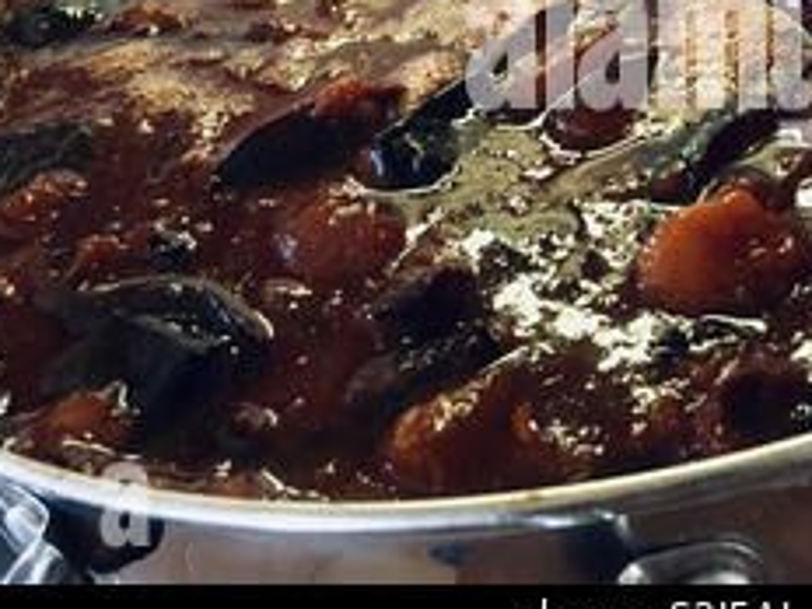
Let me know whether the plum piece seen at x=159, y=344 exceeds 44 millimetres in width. Nope
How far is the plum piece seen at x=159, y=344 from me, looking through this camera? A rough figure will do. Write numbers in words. Four hundred fifty-seven millimetres
